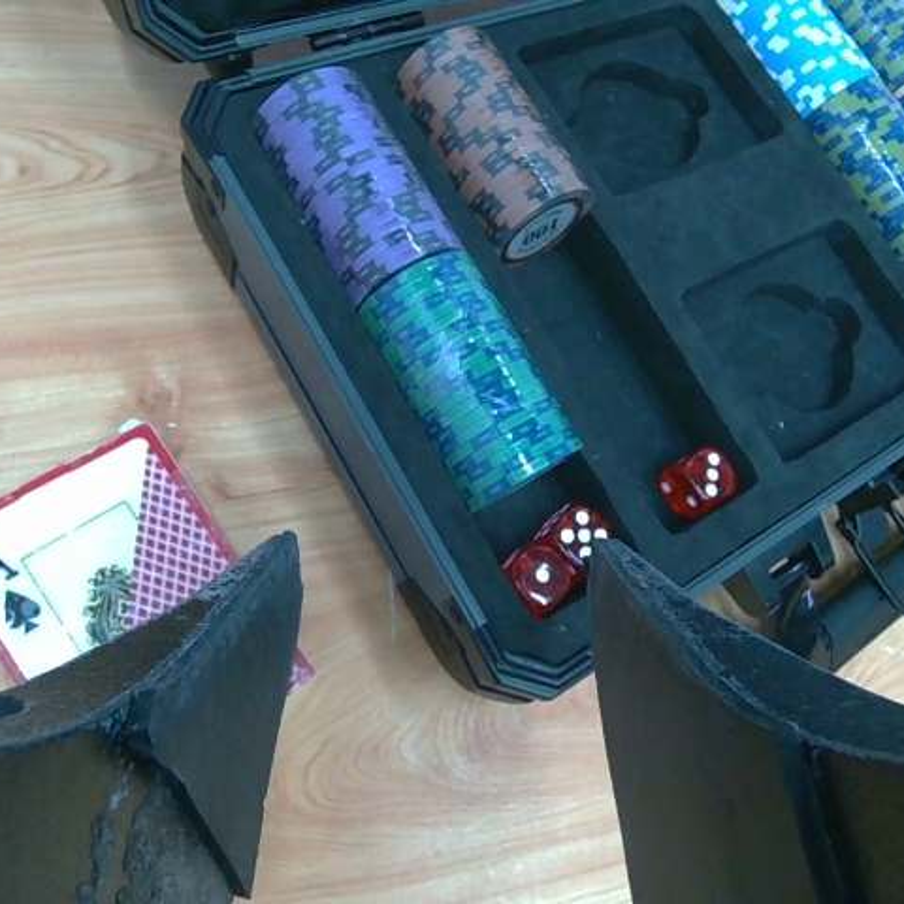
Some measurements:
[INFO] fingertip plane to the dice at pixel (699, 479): 7.7 cm.
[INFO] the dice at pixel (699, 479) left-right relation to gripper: Right.
